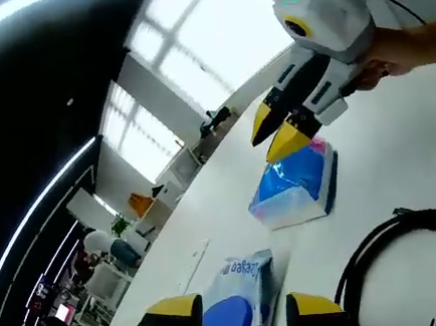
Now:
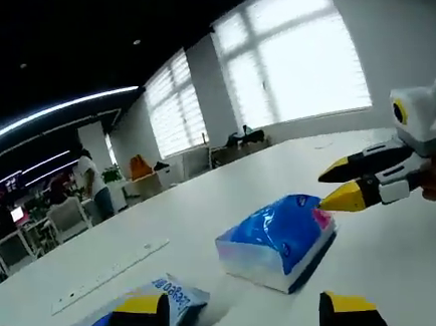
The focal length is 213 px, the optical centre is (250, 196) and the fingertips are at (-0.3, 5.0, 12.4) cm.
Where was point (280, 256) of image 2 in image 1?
[304, 188]
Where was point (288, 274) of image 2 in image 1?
[317, 199]
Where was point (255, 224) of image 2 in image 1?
[271, 177]
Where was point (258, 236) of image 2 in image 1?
[278, 184]
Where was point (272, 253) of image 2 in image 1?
[297, 190]
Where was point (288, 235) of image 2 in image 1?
[300, 171]
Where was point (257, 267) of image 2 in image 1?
[292, 209]
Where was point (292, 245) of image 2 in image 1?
[307, 177]
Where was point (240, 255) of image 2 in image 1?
[274, 208]
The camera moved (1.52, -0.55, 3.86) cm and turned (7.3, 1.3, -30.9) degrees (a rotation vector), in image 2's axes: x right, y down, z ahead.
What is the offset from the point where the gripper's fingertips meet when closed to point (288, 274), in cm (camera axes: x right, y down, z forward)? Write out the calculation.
In image 1: (317, 199)
Lens distortion: too large to triangulate
Depth ≈ 19.8 cm
Right of the camera ≈ 3.8 cm
Down from the camera ≈ 7.7 cm
From the fingertips = (right, down, depth) − fingertips = (3.8, 7.7, 19.8) − (-0.3, 5.0, 12.4) = (4.1, 2.7, 7.4) cm
Between the fingers? no
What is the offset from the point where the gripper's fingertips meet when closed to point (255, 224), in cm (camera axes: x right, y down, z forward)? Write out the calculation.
In image 1: (271, 177)
Lens distortion: small
Without the rotation = (271, 177) rotated by (-7.3, -1.3, 30.9) degrees = (266, 215)
Parallax in x = 266 − 255 = 11 px
Pixels from centre = 266 − 250 = 16 px
Depth = (focal length × move right − pixels from centre × move ahead) / parallax = (213 × 1.52 − 16 × 3.86) / 11 = (323.76 − 61.76) / 11 = 262 / 11 = 23.8 cm
Right of the camera = (x − centre x) × depth / focal length = (255 − 250) × 23.8 / 213 = 0.6 cm
Down from the camera = (y − centre y) × depth / focal length = (224 − 196) × 23.8 / 213 = 3.1 cm
From the fingertips = (right, down, depth) − fingertips = (0.6, 3.1, 23.8) − (-0.3, 5.0, 12.4) = (0.9, -1.9, 11.4) cm
Between the fingers? no
